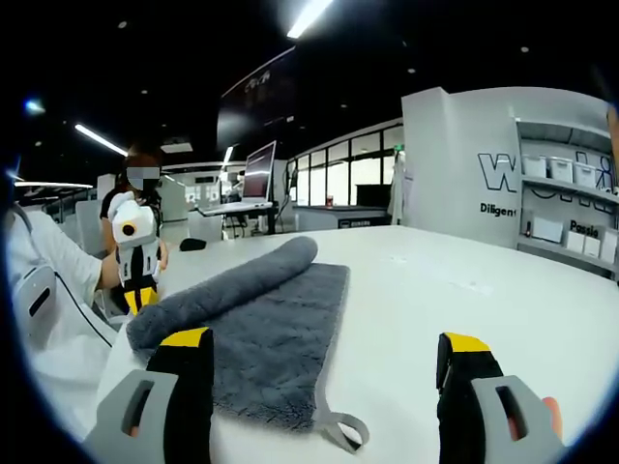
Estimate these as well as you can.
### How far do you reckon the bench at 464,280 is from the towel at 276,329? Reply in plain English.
distance from the bench at 464,280 to the towel at 276,329 is roughly 0.388 meters

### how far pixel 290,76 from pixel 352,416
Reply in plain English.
The estimated distance from pixel 352,416 to pixel 290,76 is 0.857 meters.

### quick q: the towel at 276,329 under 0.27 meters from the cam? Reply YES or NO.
YES

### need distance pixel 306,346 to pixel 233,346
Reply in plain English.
The distance of pixel 306,346 from pixel 233,346 is about 0.073 meters.

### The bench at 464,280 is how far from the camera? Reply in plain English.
The distance between the camera and the bench at 464,280 comes out to 0.358 meters.

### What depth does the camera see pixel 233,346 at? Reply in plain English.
The z-distance from the camera to pixel 233,346 is 0.171 meters.

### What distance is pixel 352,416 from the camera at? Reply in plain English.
Along the camera's viewing axis, pixel 352,416 is 0.115 meters out.

